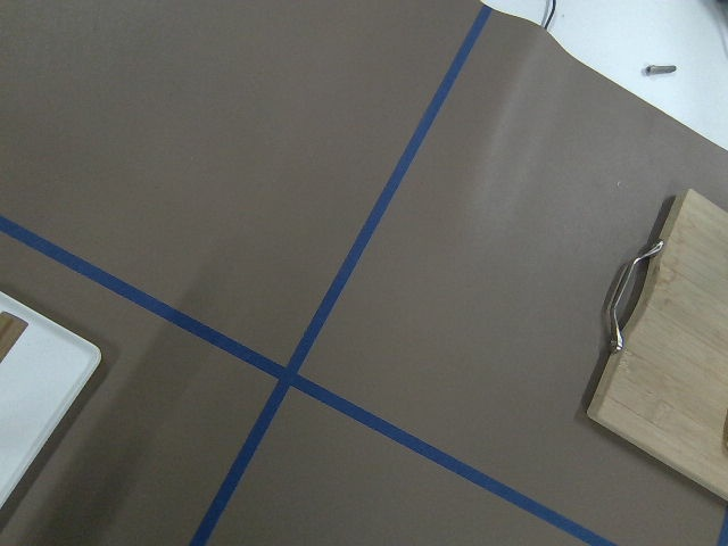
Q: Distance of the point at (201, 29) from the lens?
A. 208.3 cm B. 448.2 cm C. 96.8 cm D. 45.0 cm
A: D.
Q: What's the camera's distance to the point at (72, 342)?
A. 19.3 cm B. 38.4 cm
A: B.
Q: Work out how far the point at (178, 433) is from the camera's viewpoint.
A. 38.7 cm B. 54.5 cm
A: A.
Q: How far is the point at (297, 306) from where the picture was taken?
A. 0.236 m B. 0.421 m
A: B.
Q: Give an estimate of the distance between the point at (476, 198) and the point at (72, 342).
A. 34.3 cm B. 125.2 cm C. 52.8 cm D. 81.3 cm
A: A.
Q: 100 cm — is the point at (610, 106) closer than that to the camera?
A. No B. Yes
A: B.
